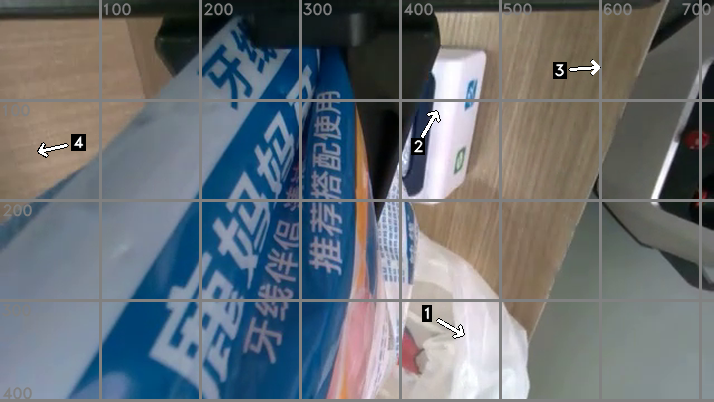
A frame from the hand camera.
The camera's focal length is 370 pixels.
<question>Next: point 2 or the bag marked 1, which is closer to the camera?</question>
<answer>Point 2 is the nearer one.</answer>
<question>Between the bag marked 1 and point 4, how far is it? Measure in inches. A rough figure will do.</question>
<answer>Roughly 18 inches.</answer>
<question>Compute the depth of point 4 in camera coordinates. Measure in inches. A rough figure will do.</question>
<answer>Looks like 15 inches.</answer>
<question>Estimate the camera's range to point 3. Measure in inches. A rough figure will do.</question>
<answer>About 8 inches.</answer>
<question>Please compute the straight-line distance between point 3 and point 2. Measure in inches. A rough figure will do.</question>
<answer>roughly 4 inches</answer>
